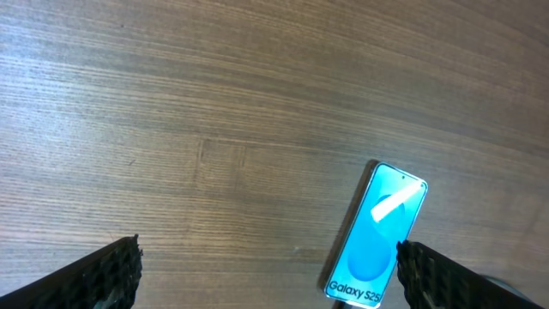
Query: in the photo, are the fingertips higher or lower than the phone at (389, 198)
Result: lower
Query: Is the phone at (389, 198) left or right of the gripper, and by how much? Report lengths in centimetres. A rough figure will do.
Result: 12 centimeters to the right
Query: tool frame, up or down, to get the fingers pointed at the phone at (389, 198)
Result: down
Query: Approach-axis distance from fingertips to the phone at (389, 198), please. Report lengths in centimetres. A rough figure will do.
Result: 17 centimeters
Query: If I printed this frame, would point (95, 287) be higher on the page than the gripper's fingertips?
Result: no
